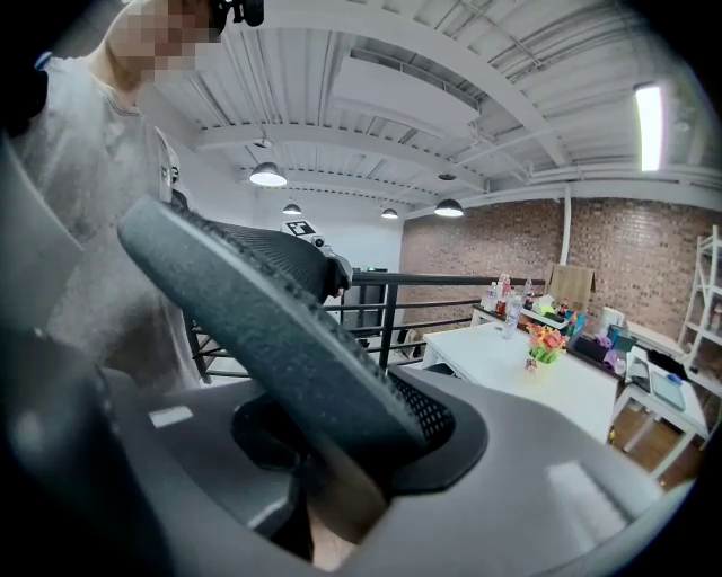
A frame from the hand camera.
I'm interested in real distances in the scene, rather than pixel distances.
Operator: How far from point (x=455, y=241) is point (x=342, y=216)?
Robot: Estimated: 368.1 cm.
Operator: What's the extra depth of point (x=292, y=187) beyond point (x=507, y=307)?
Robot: Around 379.9 cm, I think.
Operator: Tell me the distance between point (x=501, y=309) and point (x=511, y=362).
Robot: Looks like 68.8 cm.
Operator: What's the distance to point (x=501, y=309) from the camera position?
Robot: Roughly 104.5 cm.
